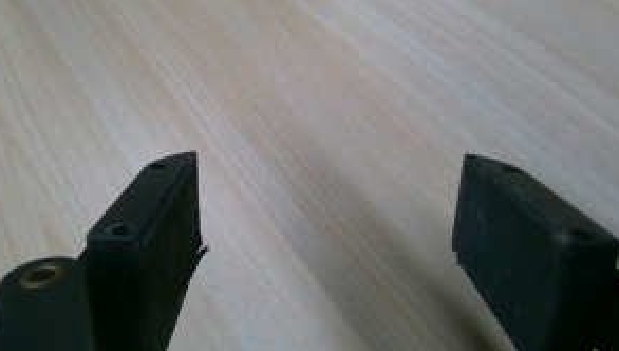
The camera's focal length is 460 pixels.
I want to know how far point <541, 9> is from the camera. No need to be exact. Answer in a sentence. Answer: Point <541, 9> sits about 5 in away.
Point <571, 178> and point <358, 187>: distance? No need to be exact. Tell me briefly. Answer: Roughly 2 in.
distance camera point <446, 185>
No need to be exact. Tell me briefly. Answer: Roughly 5 in.
